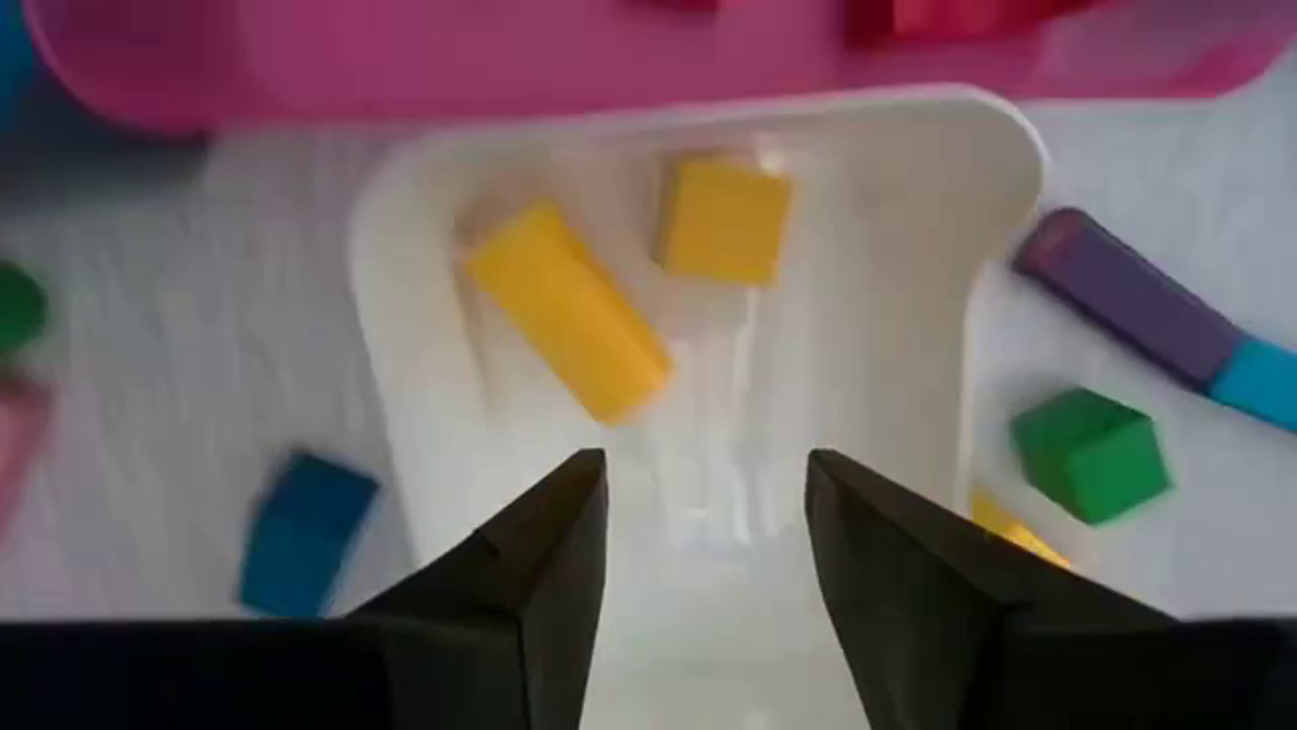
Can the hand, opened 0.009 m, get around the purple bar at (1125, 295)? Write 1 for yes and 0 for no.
0
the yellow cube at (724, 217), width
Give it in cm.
3.4 cm
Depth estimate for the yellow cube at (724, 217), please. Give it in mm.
177 mm
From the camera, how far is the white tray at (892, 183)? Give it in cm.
20.2 cm
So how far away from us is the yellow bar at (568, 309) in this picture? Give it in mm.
180 mm
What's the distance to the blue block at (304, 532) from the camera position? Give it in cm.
20.2 cm
